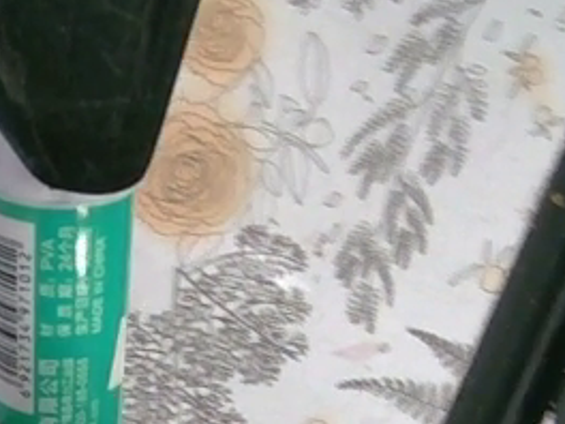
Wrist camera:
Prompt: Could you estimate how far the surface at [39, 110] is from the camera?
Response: 9.5 cm.

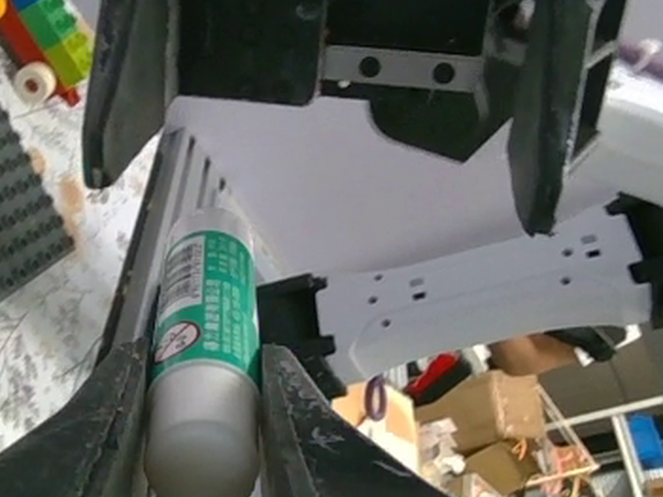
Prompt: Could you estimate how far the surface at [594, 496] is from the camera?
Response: 431.6 cm.

